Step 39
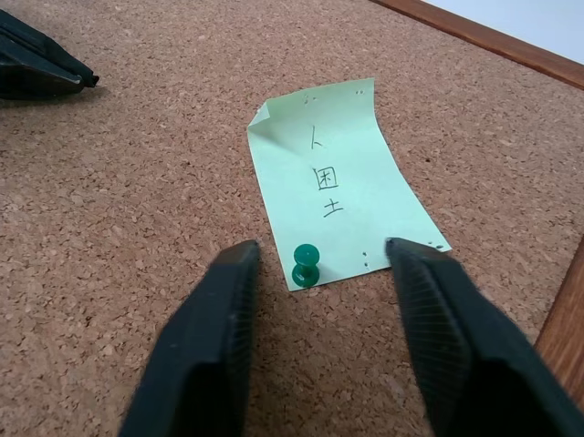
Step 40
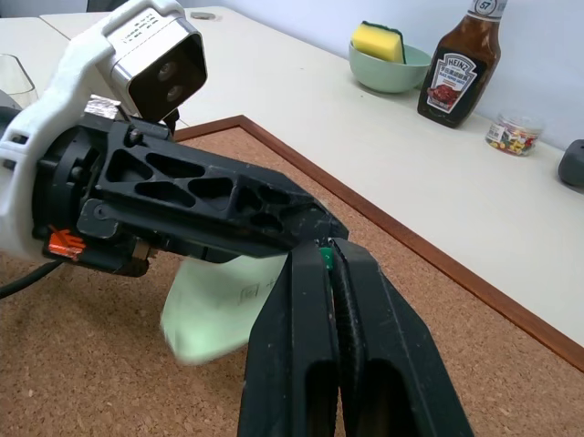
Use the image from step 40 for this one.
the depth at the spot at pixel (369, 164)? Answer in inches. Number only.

15.0

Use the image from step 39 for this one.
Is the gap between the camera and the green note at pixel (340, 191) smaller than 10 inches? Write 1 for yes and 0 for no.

1

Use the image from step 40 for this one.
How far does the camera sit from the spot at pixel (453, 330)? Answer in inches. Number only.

8.6

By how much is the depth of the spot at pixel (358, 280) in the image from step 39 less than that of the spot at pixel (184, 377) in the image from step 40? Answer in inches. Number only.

2.8

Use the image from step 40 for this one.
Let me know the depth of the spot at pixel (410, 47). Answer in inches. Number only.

22.7

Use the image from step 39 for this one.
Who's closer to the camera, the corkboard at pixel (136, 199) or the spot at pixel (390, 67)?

corkboard at pixel (136, 199)

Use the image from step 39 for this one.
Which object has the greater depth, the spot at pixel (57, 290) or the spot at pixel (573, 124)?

spot at pixel (573, 124)

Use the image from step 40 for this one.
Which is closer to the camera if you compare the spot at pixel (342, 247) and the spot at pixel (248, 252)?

spot at pixel (342, 247)

